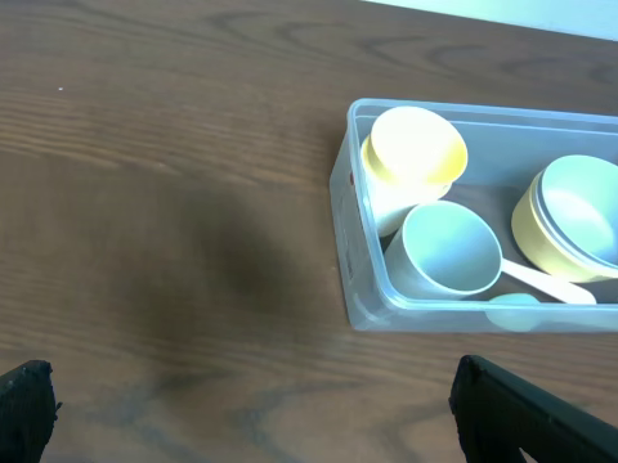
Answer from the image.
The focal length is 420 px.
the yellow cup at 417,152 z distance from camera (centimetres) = 33
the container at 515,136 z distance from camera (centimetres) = 39
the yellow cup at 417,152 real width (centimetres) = 8
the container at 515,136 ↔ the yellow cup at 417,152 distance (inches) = 5
